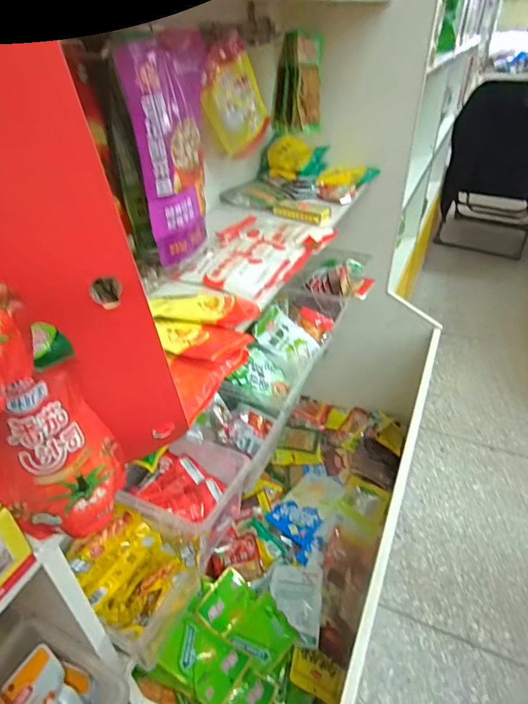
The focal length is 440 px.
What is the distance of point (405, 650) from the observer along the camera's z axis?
4.006ft

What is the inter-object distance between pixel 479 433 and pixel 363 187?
4.113 ft

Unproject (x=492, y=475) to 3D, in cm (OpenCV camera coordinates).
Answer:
(88.4, 48.0, 170.6)

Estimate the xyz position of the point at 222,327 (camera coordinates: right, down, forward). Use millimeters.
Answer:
(-57, -33, 601)

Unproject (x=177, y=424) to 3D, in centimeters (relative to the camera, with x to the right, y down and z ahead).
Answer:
(-7.8, 6.6, 40.1)

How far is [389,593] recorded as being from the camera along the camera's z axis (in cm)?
134.4

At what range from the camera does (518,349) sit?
8.500 feet

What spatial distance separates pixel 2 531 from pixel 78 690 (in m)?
0.318

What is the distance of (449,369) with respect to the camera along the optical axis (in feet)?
7.375

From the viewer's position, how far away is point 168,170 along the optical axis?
0.632 metres

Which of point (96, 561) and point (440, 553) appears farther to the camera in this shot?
point (440, 553)

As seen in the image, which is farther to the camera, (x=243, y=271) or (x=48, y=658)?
(x=243, y=271)

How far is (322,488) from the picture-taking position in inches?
57.38

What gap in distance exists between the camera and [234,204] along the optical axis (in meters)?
1.125

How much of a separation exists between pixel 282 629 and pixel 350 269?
1019mm

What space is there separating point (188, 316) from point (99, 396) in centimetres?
25.8

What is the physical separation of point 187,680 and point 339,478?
28.80 inches

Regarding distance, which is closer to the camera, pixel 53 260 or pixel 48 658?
pixel 53 260

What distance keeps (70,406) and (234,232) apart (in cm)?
65.9

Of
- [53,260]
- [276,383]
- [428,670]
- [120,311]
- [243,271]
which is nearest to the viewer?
[53,260]

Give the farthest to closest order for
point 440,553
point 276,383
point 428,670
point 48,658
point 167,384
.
point 440,553
point 428,670
point 276,383
point 48,658
point 167,384

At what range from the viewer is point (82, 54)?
0.550 m

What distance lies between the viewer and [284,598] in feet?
3.710
